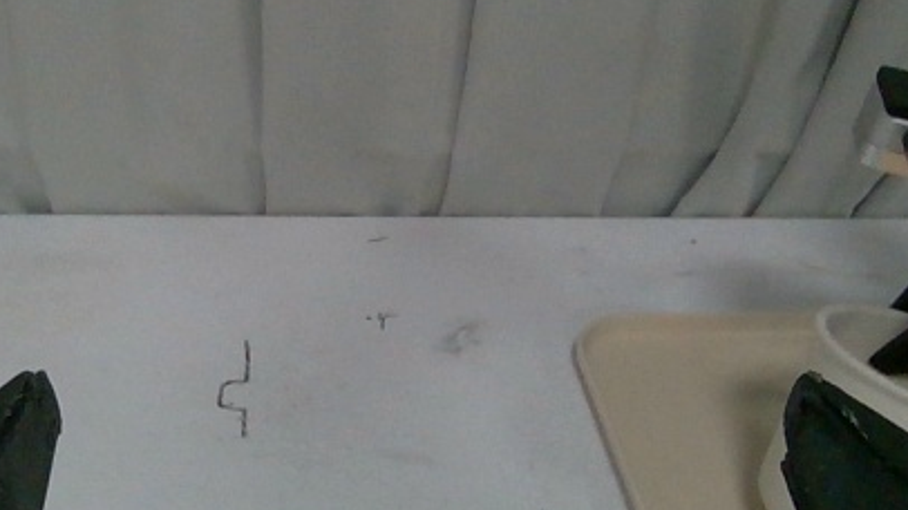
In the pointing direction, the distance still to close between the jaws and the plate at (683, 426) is 24.7 cm.
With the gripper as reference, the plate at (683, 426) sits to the right.
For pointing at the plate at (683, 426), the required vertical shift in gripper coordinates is down.
